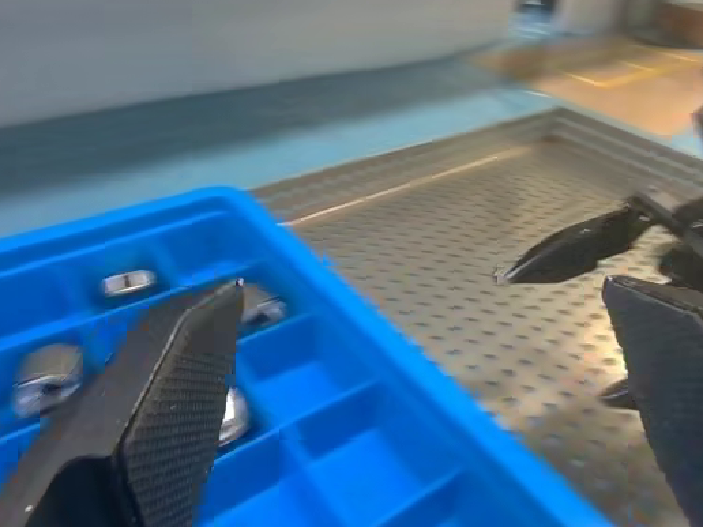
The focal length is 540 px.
At what distance from the camera does the point at x=66, y=383 appear, in m? Number only. Answer: 0.258
Along the viewing direction, how far away is the point at x=285, y=396, in m? Number only. Answer: 0.282
How far is the point at x=628, y=288 to the point at x=240, y=311, in m? Number only. Answer: 0.072
Find the distance between the point at x=123, y=416 and the camera. Answer in m. Number only. Answer: 0.064
what depth is the point at x=240, y=311 at
Answer in m. Number only. Answer: 0.102
Which is nearer in depth, the point at x=628, y=288 or the point at x=465, y=405? Answer: point at x=628, y=288
